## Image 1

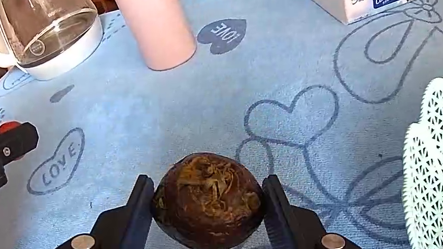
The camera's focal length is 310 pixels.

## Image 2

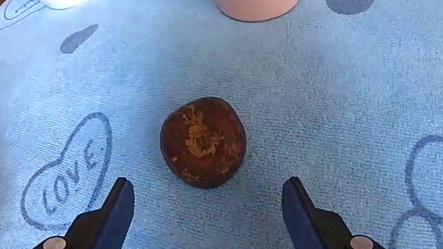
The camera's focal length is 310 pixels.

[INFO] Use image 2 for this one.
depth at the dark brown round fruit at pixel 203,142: 14 cm
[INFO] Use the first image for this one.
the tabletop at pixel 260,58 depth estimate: 31 cm
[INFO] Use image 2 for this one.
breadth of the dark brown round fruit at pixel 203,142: 4 cm
